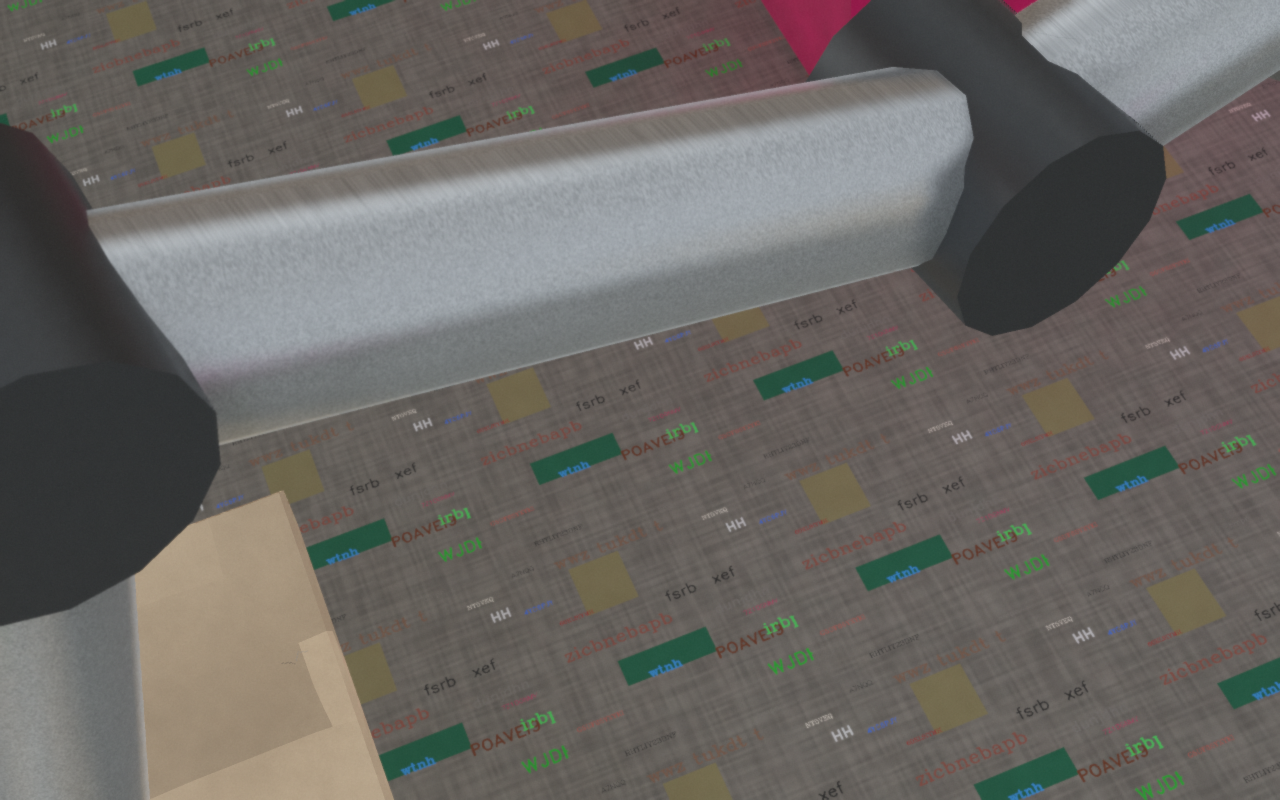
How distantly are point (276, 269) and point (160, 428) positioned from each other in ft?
0.115

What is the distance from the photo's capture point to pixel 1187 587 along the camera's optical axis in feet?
5.046

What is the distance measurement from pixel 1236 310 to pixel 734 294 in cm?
140.0

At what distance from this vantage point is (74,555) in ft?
0.997

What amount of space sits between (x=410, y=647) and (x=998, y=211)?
1220 millimetres

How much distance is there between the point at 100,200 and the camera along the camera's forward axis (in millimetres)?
1872

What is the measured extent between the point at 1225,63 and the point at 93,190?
5.250ft

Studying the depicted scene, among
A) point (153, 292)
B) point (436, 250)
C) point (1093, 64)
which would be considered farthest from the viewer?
point (1093, 64)

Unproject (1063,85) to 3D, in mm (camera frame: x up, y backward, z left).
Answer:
(64, -406, -86)

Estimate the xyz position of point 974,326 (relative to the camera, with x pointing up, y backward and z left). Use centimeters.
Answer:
(1.6, -42.0, -7.1)

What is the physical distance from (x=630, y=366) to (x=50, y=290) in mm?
1423

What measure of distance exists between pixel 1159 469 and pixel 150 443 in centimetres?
139.7

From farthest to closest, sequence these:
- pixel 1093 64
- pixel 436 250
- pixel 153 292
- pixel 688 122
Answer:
pixel 1093 64, pixel 688 122, pixel 436 250, pixel 153 292

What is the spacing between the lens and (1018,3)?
69.91 inches

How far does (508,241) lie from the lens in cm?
33.8

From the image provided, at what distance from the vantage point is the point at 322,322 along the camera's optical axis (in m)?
0.319

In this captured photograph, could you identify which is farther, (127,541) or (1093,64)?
(1093,64)

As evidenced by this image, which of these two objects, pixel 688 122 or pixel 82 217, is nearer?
pixel 82 217

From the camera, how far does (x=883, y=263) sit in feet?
1.312

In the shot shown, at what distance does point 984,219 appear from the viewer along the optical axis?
0.396 metres

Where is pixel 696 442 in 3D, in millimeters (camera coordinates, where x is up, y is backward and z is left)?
(-35, -1655, -47)

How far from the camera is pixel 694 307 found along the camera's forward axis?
14.63 inches
